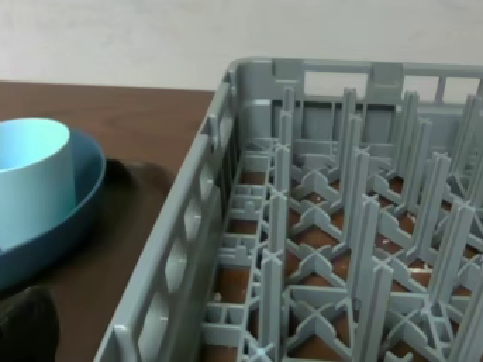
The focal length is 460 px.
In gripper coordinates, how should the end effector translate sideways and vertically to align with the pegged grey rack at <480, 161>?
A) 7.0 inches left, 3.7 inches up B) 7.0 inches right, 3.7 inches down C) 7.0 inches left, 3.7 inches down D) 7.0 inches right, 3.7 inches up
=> B)
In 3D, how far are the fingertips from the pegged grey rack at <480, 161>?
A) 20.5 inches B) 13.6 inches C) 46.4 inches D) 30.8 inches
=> B)
